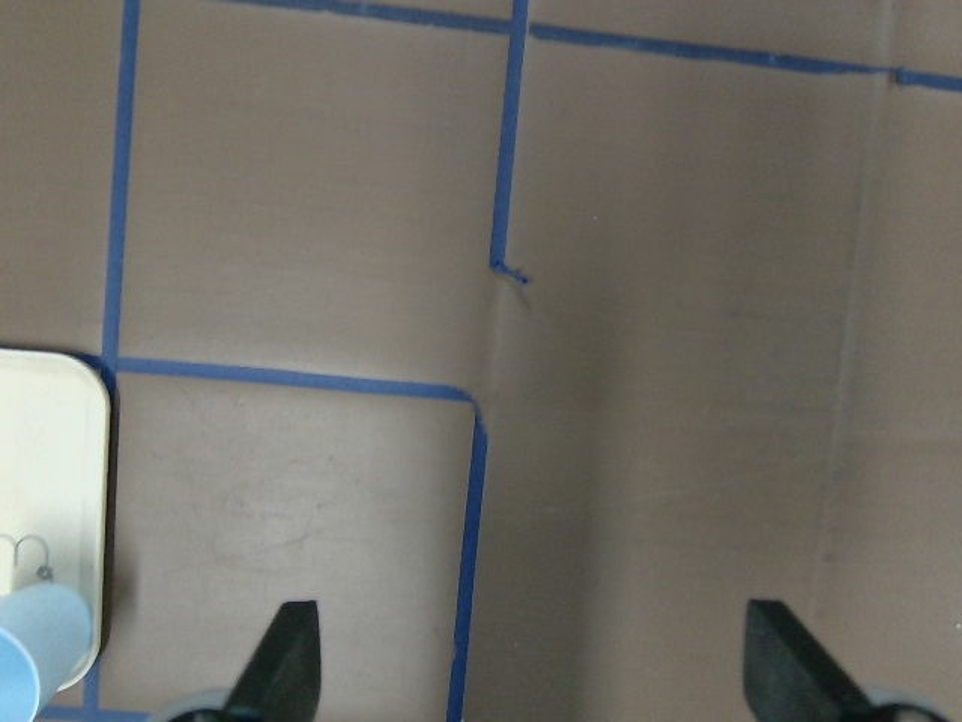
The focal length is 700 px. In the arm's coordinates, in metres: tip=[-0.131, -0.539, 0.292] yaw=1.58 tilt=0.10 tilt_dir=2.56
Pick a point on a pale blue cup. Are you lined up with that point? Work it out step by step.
Pale blue cup: pixel (45, 617)
Spot straight below the gripper: (481, 438)
Gap right in the picture ≈ -0.260 m
Gap up in the picture ≈ -0.093 m
Picture right, in the arm's axes = (cos(yaw), sin(yaw)) = (cos(1.58), sin(1.58)) = (-0.009, 1.000)
Picture up, in the arm's axes = (-sin(yaw), cos(yaw)) = (-1.000, -0.009)
Move = gap right * picture right + gap up * picture up = -0.260 * (-0.009, 1.000) + (-0.093) * (-1.000, -0.009) = (0.095, -0.259) m
New position = tip + move = (-0.131, -0.539) + (0.095, -0.259) = (-0.036, -0.798) m
Distance to move = sqrt(0.095^2 + (-0.259)^2) = 0.276 m
Lined up (within 0.02 m)? 0.276 >= 0.02, so no
